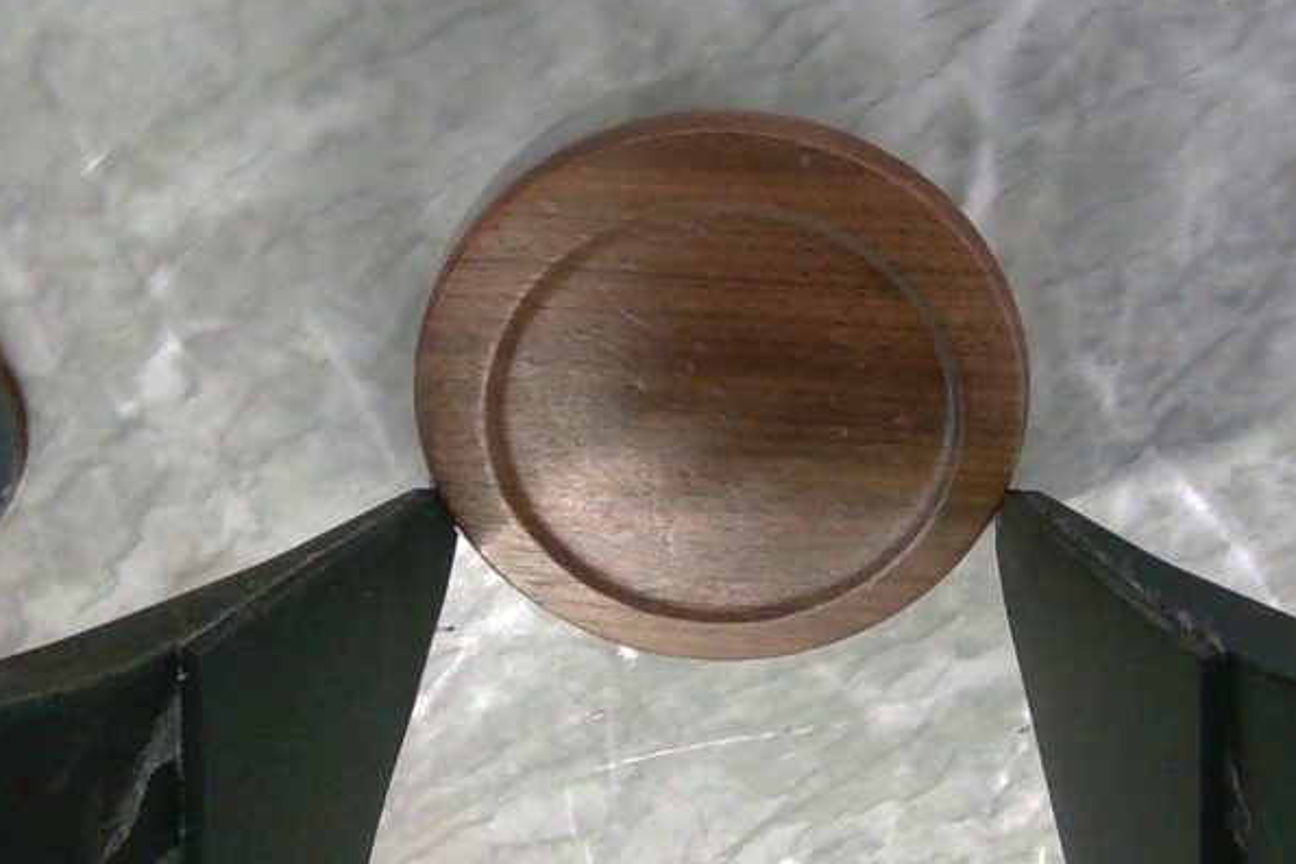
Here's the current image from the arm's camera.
**Question:** Do you know how wide the dark brown coaster at column 719, row 360 is?
[A] 0.083 m
[B] 0.043 m
[C] 0.162 m
**Answer:** A

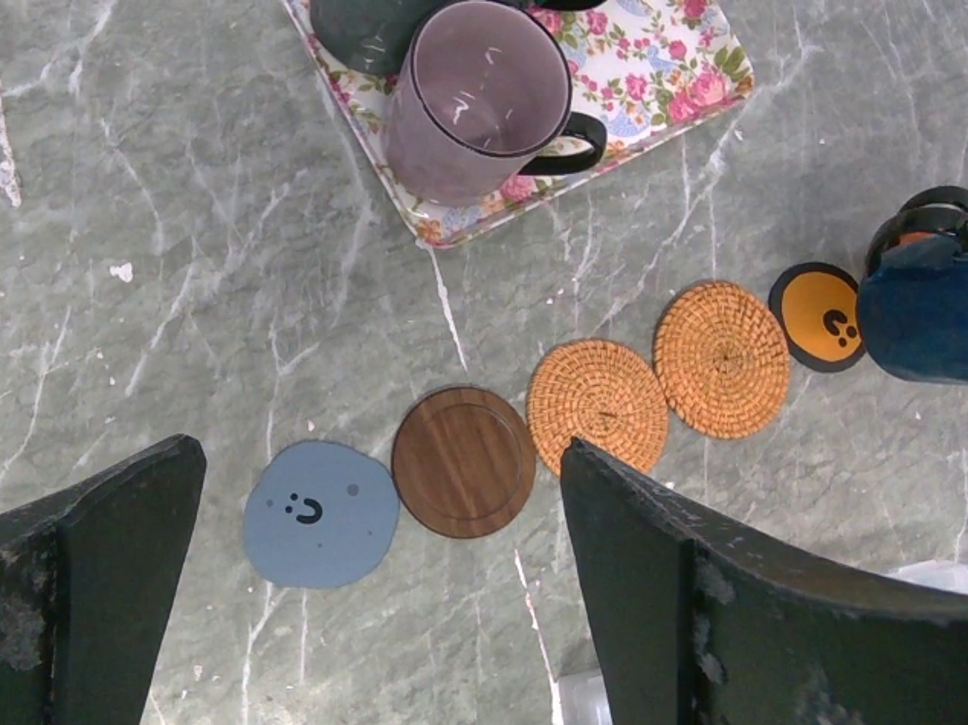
**Question:** Do you know how wide the ringed dark wooden coaster at column 461, row 446 is?
[A] 0.089 m
[B] 0.044 m
**Answer:** A

